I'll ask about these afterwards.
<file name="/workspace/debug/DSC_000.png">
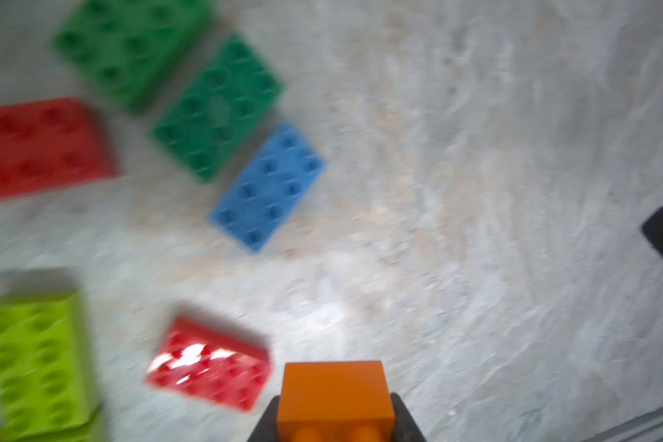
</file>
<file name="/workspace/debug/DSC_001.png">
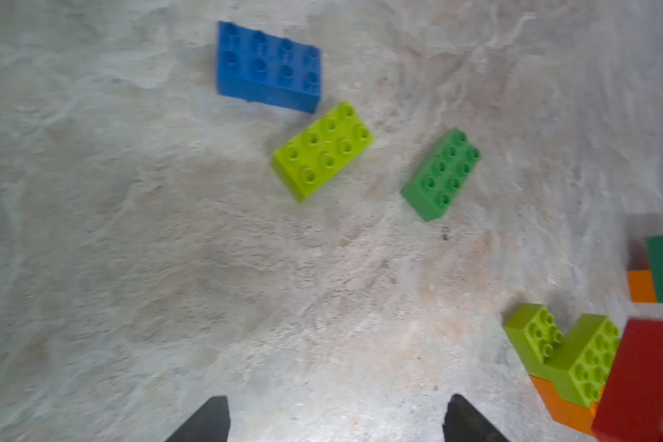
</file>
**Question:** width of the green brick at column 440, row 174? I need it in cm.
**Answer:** Just about 3.4 centimetres.

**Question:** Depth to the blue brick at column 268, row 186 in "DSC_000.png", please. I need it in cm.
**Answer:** Somewhere near 14.8 centimetres.

